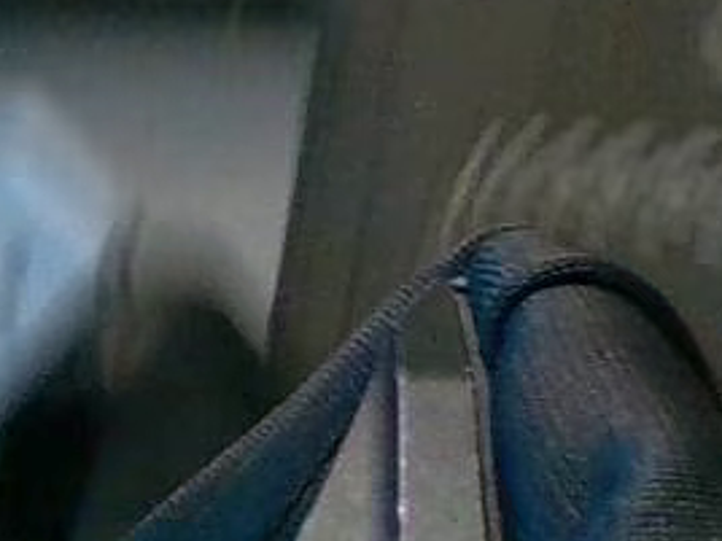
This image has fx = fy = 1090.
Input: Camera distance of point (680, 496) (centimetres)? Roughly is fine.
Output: 7 cm, roughly.
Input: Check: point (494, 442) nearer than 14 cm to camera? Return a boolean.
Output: True
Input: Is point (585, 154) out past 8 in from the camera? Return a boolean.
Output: True
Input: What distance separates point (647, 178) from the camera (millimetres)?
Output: Depth: 354 mm.
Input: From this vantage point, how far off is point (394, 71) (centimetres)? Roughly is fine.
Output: 43 cm.
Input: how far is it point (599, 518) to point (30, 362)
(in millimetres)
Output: That's roughly 155 mm.
